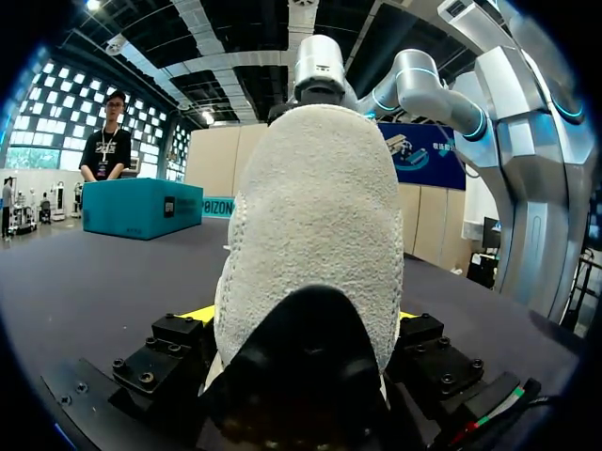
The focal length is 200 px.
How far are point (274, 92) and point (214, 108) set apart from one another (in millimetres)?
2210

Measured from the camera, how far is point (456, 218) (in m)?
2.106

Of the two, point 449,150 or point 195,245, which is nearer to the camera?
point 195,245

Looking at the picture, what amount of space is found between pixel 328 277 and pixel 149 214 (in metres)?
0.462

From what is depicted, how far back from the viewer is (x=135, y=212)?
340mm

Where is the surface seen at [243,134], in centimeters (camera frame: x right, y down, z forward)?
(-73.0, -124.1, 230.3)

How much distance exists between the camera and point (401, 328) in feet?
0.225

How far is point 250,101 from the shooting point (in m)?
5.291

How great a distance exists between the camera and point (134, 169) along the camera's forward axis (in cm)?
213.5

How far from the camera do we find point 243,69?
12.999 feet

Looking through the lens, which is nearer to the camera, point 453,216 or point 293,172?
point 293,172

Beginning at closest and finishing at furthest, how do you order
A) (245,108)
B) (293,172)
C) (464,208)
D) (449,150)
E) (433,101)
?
(293,172)
(433,101)
(449,150)
(464,208)
(245,108)

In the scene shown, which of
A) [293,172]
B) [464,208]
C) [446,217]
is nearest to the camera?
[293,172]

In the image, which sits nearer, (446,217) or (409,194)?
(446,217)

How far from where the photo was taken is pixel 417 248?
2236 millimetres

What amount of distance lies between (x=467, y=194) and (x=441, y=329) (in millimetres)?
3118

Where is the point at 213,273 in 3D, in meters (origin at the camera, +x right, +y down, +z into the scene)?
(-0.113, 0.058, 0.240)

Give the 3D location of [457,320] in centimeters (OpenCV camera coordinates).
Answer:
(16.4, 9.4, 14.1)

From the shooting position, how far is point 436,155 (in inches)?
58.34

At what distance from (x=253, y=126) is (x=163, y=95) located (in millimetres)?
5255

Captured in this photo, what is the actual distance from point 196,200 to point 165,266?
18.07 inches

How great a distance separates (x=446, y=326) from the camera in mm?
136

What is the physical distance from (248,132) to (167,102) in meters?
5.775
